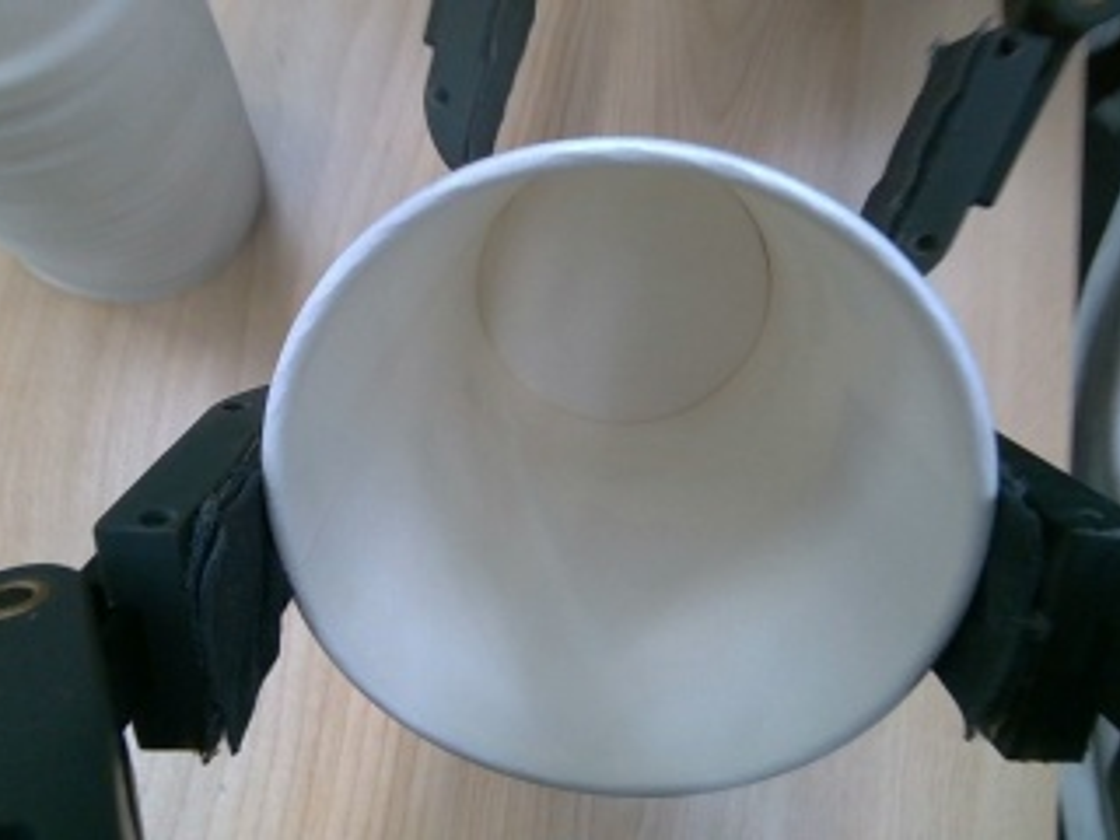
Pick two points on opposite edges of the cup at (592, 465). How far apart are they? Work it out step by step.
Actual size ≈ 7.1 cm
Endpoints: (264, 465), (995, 465)
Size in the image = 995 - 264 = 731 px
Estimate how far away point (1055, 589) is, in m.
0.07
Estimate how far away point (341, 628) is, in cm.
8.3
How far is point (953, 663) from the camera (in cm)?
7.7
